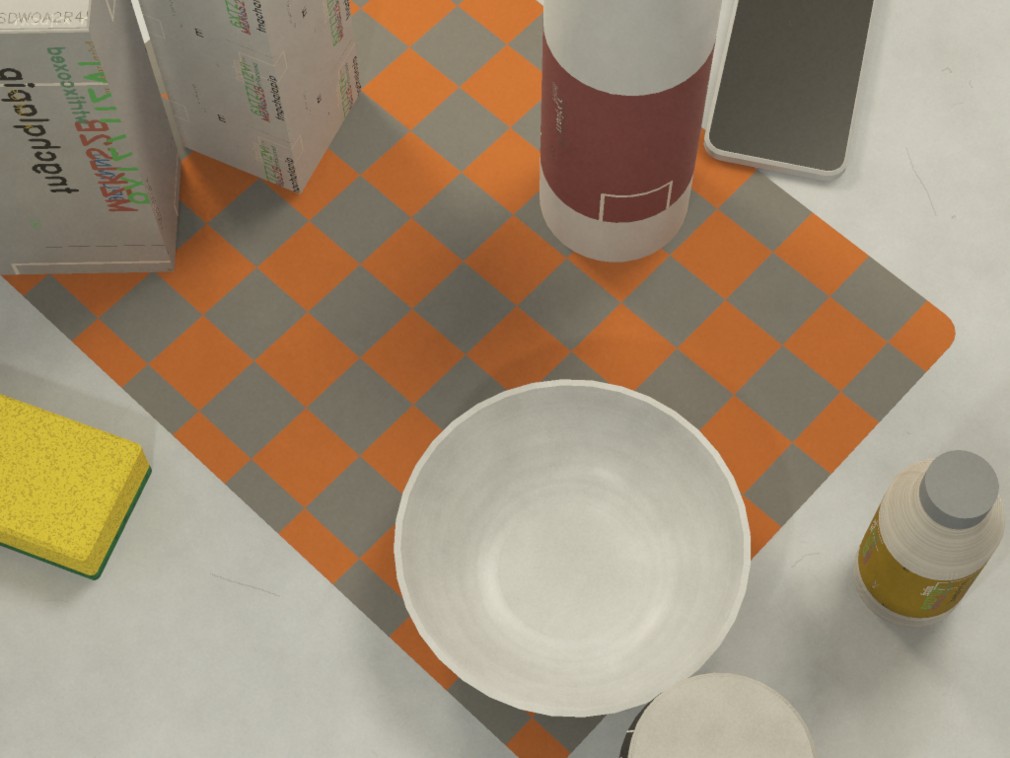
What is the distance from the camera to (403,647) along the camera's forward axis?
0.85 meters

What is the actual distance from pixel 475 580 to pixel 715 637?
0.386 ft

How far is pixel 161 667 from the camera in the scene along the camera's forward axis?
0.85 m

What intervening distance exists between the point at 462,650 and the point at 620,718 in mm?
79

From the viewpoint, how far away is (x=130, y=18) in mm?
834

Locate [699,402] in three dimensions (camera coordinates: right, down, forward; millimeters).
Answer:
(94, 11, 904)

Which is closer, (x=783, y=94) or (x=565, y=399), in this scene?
(x=565, y=399)

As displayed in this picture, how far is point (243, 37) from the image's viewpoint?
0.84 metres

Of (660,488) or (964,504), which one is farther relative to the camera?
(660,488)

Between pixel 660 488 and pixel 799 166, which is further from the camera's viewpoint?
pixel 799 166

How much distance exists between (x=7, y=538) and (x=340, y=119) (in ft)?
0.90

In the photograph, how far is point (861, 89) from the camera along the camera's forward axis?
97.9 centimetres

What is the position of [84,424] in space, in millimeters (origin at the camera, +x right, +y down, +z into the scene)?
(-196, 21, 869)

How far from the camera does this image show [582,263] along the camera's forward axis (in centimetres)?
93.6

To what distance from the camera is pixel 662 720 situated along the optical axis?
2.378ft

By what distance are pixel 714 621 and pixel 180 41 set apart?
1.184 feet

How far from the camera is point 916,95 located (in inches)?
38.46

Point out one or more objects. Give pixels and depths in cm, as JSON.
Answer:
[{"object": "bowl", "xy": [572, 548], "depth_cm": 86.9}]
